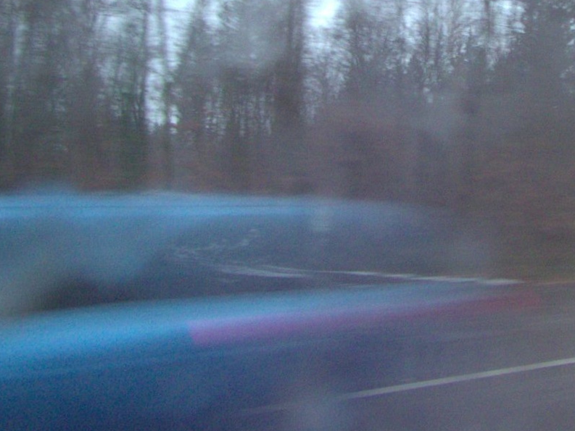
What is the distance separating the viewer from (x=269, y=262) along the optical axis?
321cm

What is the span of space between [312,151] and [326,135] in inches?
26.9

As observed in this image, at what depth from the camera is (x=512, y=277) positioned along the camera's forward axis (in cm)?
361

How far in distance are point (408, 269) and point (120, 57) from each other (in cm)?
1606

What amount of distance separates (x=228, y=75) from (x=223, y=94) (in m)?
1.25

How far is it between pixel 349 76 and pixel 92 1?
397 inches

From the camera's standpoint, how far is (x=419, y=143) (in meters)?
37.4

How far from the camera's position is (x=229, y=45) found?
952 inches

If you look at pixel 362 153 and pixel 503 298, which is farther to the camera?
pixel 362 153

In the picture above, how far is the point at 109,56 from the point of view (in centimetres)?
1820

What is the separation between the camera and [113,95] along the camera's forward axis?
721 inches

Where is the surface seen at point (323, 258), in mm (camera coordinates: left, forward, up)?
(-184, 3668, -213)

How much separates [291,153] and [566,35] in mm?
11157

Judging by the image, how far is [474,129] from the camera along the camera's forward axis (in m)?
46.2

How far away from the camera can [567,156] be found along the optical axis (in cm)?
2449

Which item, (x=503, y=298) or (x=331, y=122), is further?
(x=331, y=122)

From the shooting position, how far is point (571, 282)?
3790 mm

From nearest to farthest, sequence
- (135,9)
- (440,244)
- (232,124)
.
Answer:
(440,244) < (135,9) < (232,124)

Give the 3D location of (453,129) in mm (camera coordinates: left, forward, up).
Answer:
(-7261, 30522, 3630)

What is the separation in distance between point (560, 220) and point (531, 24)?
628 cm

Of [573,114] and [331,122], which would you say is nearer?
[331,122]

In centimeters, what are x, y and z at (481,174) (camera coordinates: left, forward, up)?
(-1106, 3971, 219)

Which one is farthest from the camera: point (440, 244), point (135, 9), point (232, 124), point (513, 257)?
point (232, 124)
